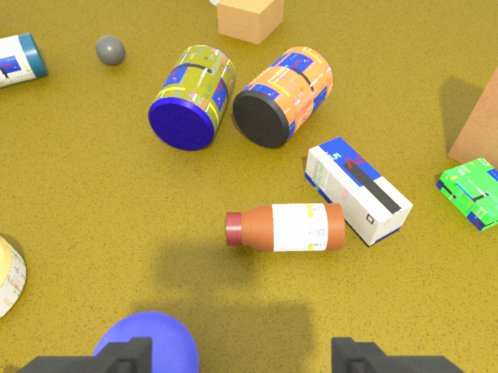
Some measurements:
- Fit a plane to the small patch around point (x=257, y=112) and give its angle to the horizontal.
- approximately 90 deg
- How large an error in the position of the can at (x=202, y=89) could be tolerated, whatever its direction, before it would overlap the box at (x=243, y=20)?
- approximately 13.3cm
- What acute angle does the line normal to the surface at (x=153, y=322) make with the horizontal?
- approximately 53 deg
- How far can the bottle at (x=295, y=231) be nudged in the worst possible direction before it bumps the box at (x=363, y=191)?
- approximately 1.0cm
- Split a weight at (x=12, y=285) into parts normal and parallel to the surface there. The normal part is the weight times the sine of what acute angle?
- approximately 0 deg
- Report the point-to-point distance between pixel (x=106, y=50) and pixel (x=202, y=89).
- approximately 20.8cm
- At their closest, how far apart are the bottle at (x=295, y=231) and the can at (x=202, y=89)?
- approximately 9.9cm
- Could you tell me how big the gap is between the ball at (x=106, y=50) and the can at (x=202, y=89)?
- approximately 11.1cm
